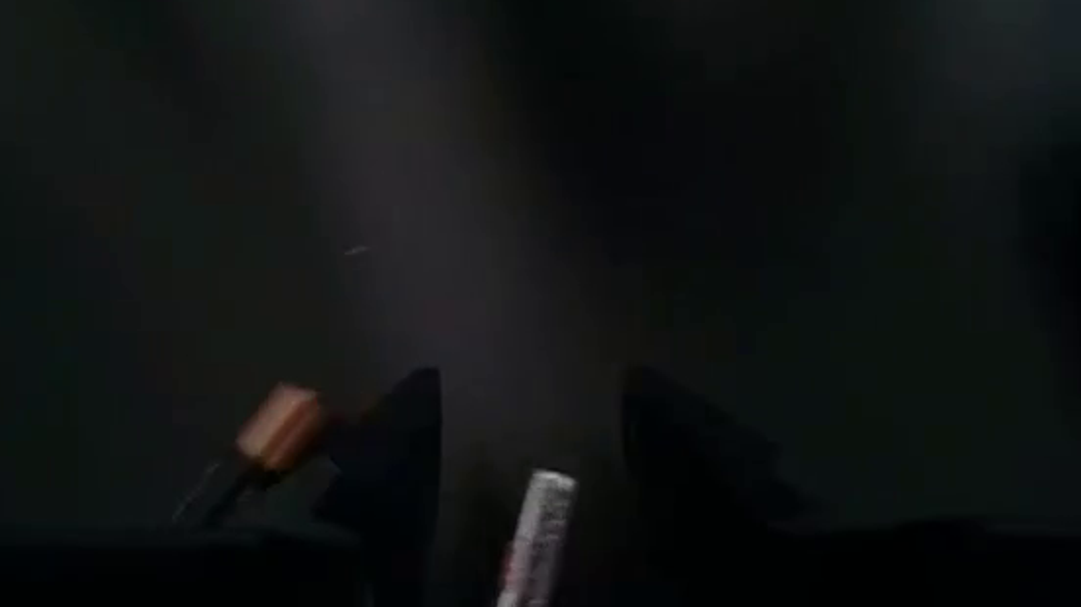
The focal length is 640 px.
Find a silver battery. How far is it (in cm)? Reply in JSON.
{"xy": [537, 531], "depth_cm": 13.4}
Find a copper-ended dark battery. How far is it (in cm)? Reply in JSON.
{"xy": [275, 425], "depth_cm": 14.1}
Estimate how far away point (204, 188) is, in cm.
18.3
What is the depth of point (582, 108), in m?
0.178
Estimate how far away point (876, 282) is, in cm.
14.7
